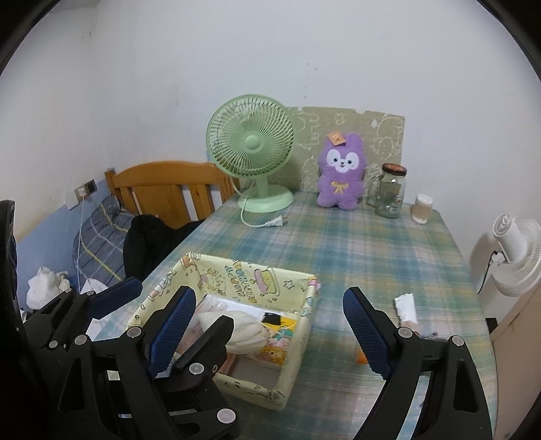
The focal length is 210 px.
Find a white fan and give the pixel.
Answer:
(511, 250)

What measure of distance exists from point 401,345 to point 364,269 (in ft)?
1.119

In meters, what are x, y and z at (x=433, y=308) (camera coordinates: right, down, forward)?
(0.294, 0.135, 0.266)

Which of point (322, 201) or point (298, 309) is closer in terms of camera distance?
point (298, 309)

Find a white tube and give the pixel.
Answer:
(406,306)

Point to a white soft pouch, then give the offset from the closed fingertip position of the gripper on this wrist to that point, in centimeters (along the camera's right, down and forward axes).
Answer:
(249, 333), offset (-2.4, 7.9, 9.0)

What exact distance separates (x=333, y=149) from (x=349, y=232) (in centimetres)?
23.8

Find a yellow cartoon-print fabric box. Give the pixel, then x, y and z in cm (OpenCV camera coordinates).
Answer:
[257, 275], at (-1.5, 5.6, 27.4)

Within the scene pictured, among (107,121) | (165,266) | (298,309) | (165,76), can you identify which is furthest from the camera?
(107,121)

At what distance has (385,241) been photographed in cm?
43.6

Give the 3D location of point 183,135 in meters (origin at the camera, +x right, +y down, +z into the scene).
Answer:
(-0.342, -0.392, 0.722)

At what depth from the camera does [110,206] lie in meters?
1.003

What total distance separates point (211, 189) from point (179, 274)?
23.51 inches

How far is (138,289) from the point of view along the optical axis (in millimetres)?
151

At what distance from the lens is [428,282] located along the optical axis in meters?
0.317

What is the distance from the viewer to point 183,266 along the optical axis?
292mm

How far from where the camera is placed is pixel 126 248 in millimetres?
753

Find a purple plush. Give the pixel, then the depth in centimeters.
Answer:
(342, 174), 52.6 centimeters

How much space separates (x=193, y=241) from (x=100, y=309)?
403 millimetres

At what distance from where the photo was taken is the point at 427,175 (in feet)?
1.654

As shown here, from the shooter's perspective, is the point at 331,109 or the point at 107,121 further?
the point at 107,121

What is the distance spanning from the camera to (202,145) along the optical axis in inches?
28.44
